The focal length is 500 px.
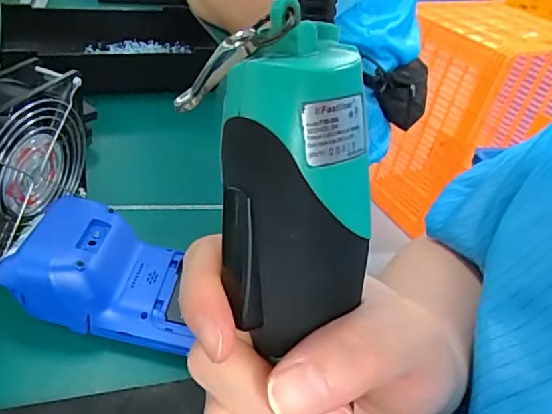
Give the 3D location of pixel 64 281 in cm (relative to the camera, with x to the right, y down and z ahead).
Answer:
(-13.0, 4.6, 29.8)

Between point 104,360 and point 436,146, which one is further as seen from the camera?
point 436,146

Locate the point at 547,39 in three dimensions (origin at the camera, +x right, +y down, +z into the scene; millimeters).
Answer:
(712, -445, 1414)

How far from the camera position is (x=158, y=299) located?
32.8 cm

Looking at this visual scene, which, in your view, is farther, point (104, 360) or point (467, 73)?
point (467, 73)

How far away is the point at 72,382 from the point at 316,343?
21.1cm

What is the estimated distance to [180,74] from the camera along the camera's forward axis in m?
0.58

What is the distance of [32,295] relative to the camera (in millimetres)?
298

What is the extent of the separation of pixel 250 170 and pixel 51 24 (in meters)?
0.60

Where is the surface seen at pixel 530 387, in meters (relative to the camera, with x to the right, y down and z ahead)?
(0.093, 0.067, 0.203)

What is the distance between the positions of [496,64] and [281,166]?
1.29 m

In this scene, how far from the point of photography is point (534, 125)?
5.470 ft

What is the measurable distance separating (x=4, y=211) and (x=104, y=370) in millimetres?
126

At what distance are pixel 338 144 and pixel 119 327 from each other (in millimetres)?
229

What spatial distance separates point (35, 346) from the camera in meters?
0.31

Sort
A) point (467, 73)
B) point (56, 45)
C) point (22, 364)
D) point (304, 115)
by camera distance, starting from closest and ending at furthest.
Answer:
point (304, 115) < point (22, 364) < point (56, 45) < point (467, 73)

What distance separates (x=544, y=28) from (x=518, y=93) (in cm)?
24.7

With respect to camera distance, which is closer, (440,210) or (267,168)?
(267,168)

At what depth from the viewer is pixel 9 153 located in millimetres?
320

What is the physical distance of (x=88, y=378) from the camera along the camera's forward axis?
297 millimetres

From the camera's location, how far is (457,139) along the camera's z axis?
1430 millimetres

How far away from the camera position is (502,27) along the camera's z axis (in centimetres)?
140.6

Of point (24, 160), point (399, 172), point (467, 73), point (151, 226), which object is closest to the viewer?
point (24, 160)
